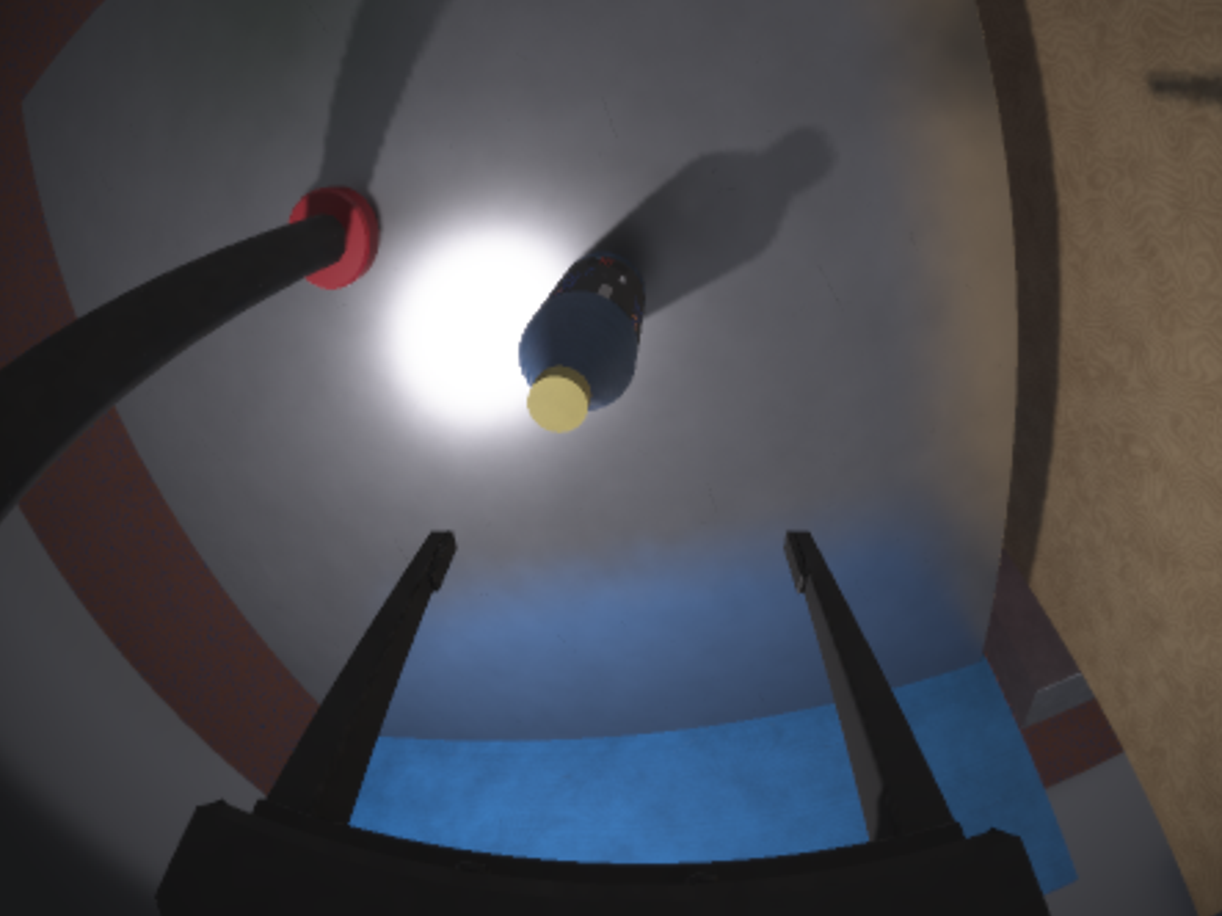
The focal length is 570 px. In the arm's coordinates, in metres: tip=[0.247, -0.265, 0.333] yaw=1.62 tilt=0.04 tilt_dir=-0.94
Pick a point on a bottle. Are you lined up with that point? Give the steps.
Bottle: at (583, 340)
Spot straight below the gripper: (650, 281)
Gap right in the picture ~ -0.031 m
Gap up in the picture ~ 0.010 m, ignoring height (the point only appears below the landing spot because of the viewpoint)
Picture right, in the arm's axes = (cos(yaw), sin(yaw)) = (cos(1.62), sin(1.62)) = (-0.049, 0.999)
Picture up, in the arm's axes = (-sin(yaw), cos(yaw)) = (-0.999, -0.049)
Move = gap right * picture right + gap up * picture up = -0.031 * (-0.049, 0.999) + 0.010 * (-0.999, -0.049) = (-0.008, -0.031) m
Goal = tip + move = (0.247, -0.265) + (-0.008, -0.031) = (0.239, -0.296) m
Distance to move = sqrt((-0.008)**2 + (-0.031)**2) = 0.032 m
Lined up (within 0.02 m)? 0.032 >= 0.02, so no
